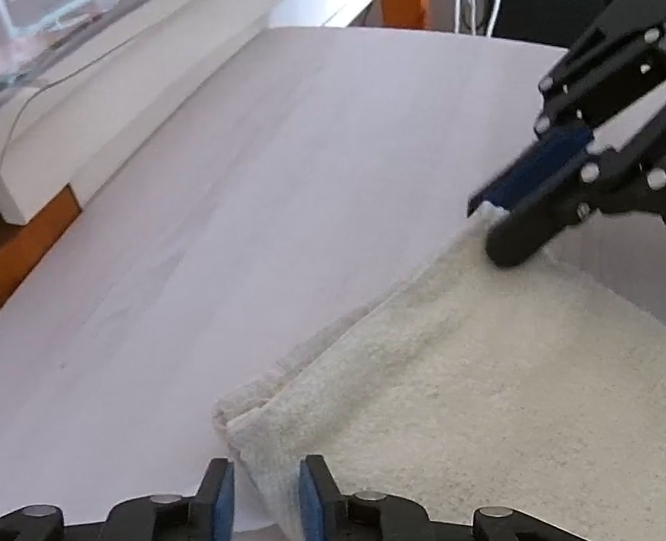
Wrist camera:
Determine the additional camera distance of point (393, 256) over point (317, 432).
Approximately 2.9 inches.
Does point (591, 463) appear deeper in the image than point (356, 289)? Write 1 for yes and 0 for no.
0
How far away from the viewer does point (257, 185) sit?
Close to 11.6 inches.
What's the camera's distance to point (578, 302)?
Somewhere near 8.2 inches.
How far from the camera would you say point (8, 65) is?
That's 9.5 inches.
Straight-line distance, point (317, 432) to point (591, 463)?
Just about 3.4 inches.
